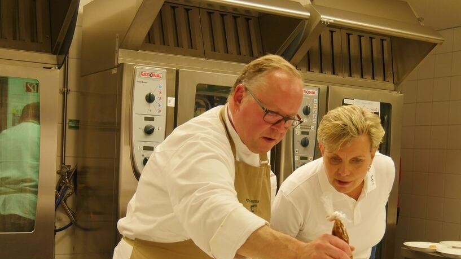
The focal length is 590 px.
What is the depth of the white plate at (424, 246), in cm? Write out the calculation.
Endpoints: (403, 243), (444, 246)
Physical span ~ 26.5 cm
Span in the image = sqrt((444 - 403)**2 + (246 - 243)**2) = 41 px
Depth = focal length * physical span / span in the image = 590 * 26.5 / 41 = 381.3 cm
